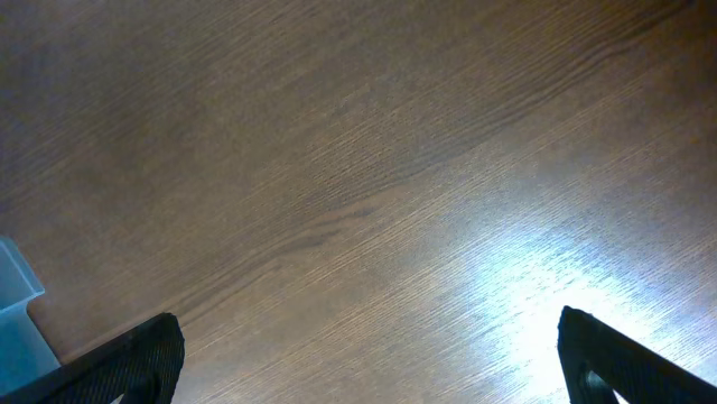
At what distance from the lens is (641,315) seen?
334 millimetres

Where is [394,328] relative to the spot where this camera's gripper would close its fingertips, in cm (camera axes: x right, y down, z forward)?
(3.6, 8.1, 23.6)

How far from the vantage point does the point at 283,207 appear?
0.324 meters

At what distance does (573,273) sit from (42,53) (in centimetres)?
51.1

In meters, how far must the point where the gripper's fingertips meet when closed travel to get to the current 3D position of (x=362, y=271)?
0.235

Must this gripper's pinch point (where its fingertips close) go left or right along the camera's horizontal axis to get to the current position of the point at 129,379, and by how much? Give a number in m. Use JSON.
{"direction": "left", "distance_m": 0.047}

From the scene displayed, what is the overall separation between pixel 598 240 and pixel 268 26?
1.158 ft

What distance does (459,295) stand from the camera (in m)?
0.330

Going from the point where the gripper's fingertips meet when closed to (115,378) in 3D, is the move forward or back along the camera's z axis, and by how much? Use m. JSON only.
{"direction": "back", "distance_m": 0.024}

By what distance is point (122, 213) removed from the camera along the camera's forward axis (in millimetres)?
322

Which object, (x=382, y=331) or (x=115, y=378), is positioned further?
(x=382, y=331)

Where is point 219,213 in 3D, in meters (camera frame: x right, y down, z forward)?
(-0.121, 0.012, 0.323)

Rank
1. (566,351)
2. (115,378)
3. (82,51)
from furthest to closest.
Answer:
(82,51)
(566,351)
(115,378)

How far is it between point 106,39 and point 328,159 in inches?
8.67

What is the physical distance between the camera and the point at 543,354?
334 millimetres

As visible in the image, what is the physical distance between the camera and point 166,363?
0.088 m

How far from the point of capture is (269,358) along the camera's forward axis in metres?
0.331

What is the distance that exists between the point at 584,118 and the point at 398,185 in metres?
0.178

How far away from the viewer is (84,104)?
317 millimetres

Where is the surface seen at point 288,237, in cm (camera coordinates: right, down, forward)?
(-6.0, 3.3, 32.5)

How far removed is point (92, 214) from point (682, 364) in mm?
558

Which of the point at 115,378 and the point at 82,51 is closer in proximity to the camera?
the point at 115,378

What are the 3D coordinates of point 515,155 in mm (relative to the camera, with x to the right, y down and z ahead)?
(144, -40, 324)

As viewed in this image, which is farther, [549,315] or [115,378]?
[549,315]

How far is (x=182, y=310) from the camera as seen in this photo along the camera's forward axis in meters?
0.328

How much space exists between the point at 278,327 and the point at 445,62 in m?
0.280

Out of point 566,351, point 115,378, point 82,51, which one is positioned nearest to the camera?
point 115,378
